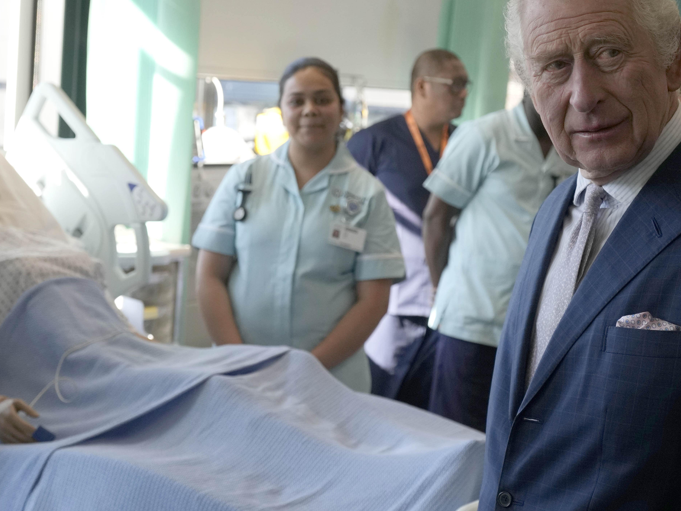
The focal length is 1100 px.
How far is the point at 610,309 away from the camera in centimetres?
115

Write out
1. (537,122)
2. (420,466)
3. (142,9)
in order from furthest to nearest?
1. (142,9)
2. (537,122)
3. (420,466)

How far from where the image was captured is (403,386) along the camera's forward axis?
373cm

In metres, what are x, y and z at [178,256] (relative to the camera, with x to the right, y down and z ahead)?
(-0.62, 0.00, 4.23)

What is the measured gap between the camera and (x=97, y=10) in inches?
176

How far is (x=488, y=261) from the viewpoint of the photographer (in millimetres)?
3281

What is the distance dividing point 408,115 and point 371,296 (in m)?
1.34

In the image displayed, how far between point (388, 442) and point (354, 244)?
92 cm

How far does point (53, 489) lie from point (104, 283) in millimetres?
1070

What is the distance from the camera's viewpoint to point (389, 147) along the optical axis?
423 cm

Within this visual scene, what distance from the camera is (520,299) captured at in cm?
132

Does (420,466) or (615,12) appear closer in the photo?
(615,12)

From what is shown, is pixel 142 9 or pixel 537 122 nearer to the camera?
pixel 537 122

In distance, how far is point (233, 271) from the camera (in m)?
3.16

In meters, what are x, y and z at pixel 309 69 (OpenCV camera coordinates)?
(-0.09, -0.51, 3.09)

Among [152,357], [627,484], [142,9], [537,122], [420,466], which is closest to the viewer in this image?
[627,484]

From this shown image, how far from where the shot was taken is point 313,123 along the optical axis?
10.1ft

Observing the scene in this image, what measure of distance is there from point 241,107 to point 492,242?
2.54 meters

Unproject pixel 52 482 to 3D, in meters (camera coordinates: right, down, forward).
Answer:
(-0.54, 0.43, 2.02)

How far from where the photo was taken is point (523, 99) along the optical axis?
2.97 m

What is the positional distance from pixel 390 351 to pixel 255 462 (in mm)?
1754

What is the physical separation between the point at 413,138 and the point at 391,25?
103 inches
